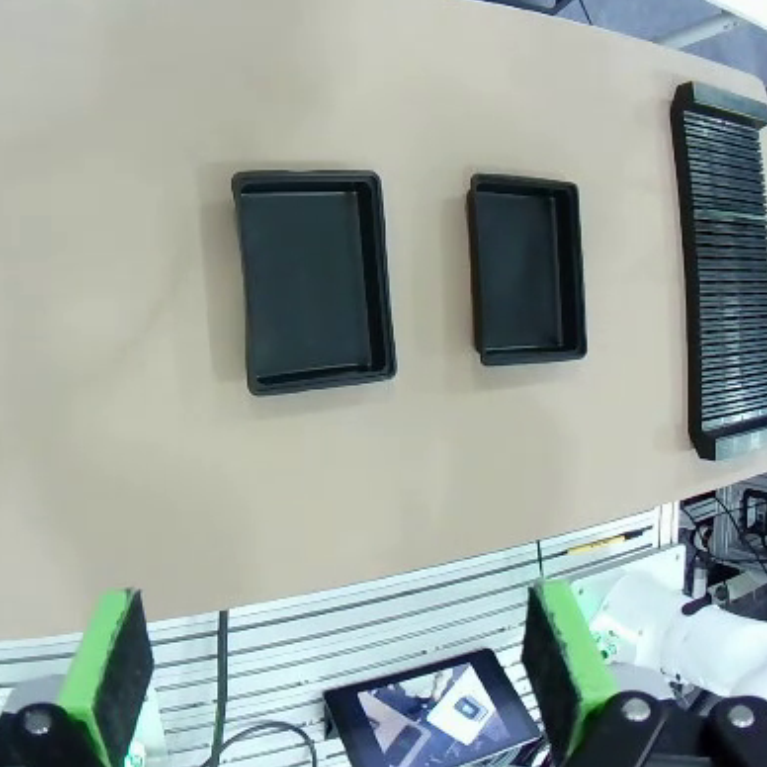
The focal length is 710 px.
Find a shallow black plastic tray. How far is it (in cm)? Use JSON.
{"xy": [311, 226], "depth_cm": 63.2}
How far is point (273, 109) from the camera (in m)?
0.612
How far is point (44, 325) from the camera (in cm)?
55.2
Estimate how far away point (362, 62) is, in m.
0.641
